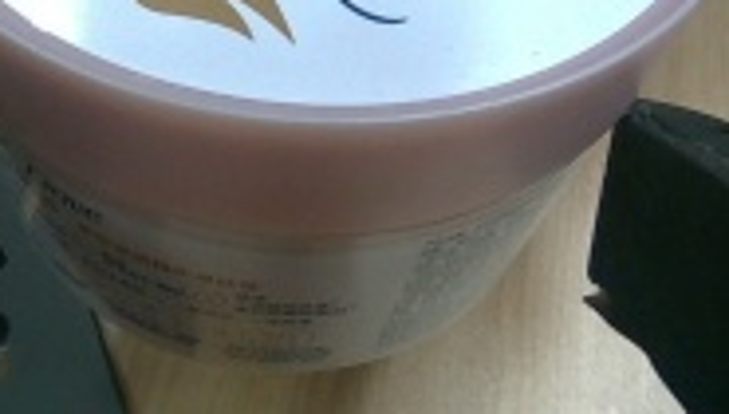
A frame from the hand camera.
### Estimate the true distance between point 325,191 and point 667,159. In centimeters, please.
3.3 centimeters.

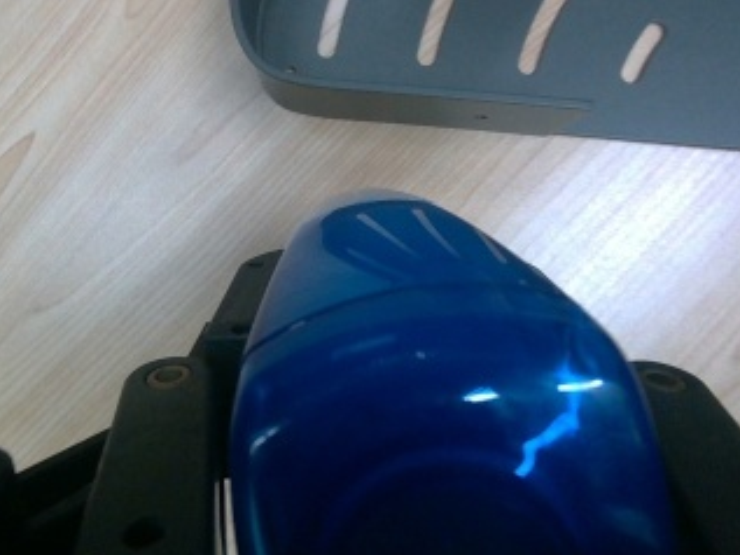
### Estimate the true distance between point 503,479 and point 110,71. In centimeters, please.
21.9 centimeters.

